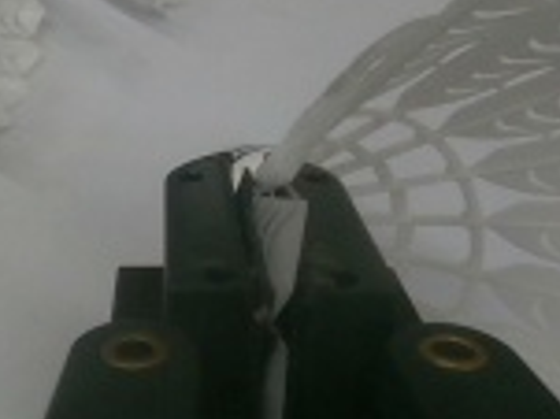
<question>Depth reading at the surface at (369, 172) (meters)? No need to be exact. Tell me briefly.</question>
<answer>That's 0.17 m.</answer>
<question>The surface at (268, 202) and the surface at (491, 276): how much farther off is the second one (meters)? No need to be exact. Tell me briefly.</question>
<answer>Around 0.06 m deeper.</answer>
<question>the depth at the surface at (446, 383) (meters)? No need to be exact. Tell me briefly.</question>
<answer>I'd estimate 0.07 m.</answer>
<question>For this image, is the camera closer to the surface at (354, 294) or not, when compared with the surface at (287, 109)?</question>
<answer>yes</answer>
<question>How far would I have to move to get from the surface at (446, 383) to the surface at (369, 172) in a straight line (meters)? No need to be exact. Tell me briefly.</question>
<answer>Around 0.10 m.</answer>
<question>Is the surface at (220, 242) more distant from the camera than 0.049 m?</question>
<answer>yes</answer>
